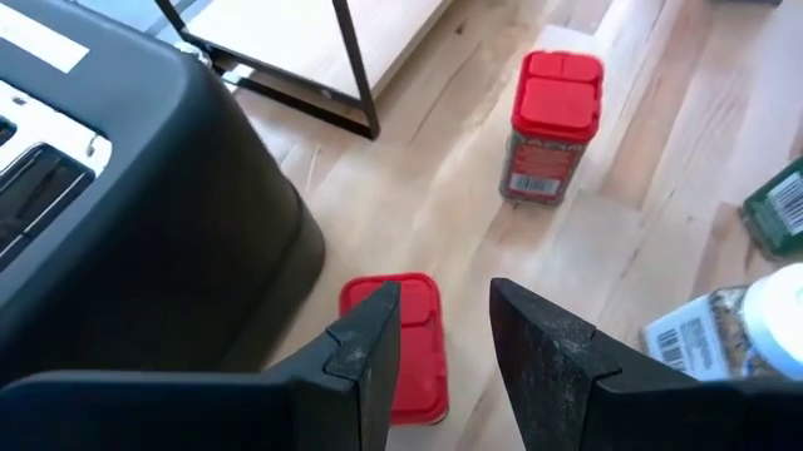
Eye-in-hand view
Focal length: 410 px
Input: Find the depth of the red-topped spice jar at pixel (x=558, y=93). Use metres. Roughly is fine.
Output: 0.23 m.
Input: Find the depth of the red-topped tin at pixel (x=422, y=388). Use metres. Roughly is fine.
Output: 0.18 m.
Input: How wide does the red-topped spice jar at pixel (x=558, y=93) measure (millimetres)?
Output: 45 mm.
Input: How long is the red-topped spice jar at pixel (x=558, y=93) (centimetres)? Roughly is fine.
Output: 10 cm.
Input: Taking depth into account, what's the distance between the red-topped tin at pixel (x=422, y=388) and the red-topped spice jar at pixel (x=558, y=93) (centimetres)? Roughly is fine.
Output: 18 cm.
